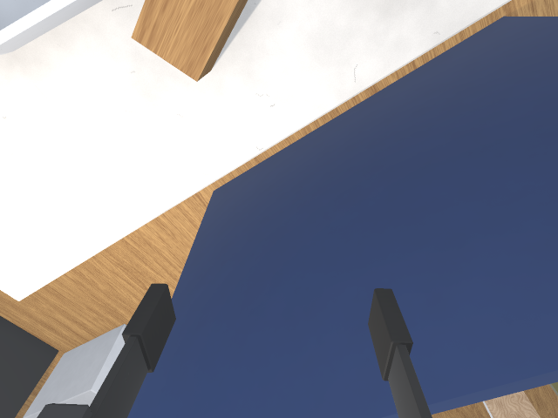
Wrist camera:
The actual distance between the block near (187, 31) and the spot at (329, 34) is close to 12.1 centimetres.
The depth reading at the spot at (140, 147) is 32.3 centimetres.
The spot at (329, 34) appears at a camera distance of 26.6 centimetres.
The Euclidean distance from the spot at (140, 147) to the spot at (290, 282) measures 33.2 centimetres.
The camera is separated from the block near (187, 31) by 21.8 centimetres.
